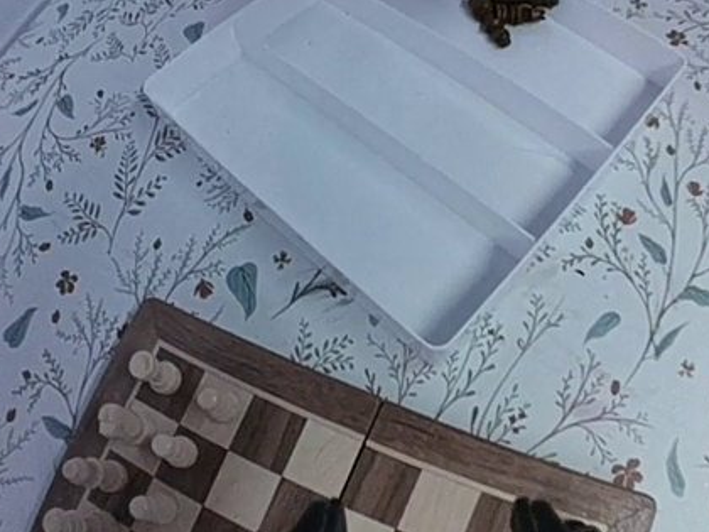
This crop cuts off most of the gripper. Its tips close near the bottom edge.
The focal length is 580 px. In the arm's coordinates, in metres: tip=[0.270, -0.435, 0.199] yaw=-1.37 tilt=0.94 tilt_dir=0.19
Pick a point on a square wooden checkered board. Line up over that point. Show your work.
Square wooden checkered board: at (426, 488)
Going straight down, the gripper lands at: (426, 519)
Error right in the picture ≈ 0.000 m
Error up in the picture ≈ 0.014 m
Picture right, in the arm's axes = (cos(yaw), sin(yaw)) = (cos(-1.37), sin(-1.37)) = (0.199, -0.980)
Picture up, in the arm's axes = (-sin(yaw), cos(yaw)) = (0.980, 0.199)
Move = error right × picture right + error up × picture up = 0.000 × (0.199, -0.980) + 0.014 × (0.980, 0.199) = (0.014, 0.003) m
Target = tip + move = (0.270, -0.435) + (0.014, 0.003) = (0.284, -0.432) m
Distance to move = √(0.014² + 0.003²) = 0.014 m
Lined up already (within 0.02 m)? 0.014 < 0.02, so yes
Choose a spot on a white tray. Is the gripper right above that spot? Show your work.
White tray: at (416, 151)
Going straight down, the gripper lands at: (426, 519)
Error right in the picture ≈ -0.006 m
Error up in the picture ≈ 0.216 m
Picture right, in the arm's axes = (cos(yaw), sin(yaw)) = (cos(-1.37), sin(-1.37)) = (0.199, -0.980)
Picture up, in the arm's axes = (-sin(yaw), cos(yaw)) = (0.980, 0.199)
Move = error right × picture right + error up × picture up = -0.006 × (0.199, -0.980) + 0.216 × (0.980, 0.199) = (0.210, 0.049) m
Target = tip + move = (0.270, -0.435) + (0.210, 0.049) = (0.480, -0.386) m
Distance to move = √(0.210² + 0.049²) = 0.216 m
Lined up (within 0.02 m)? 0.216 ≥ 0.02, so no
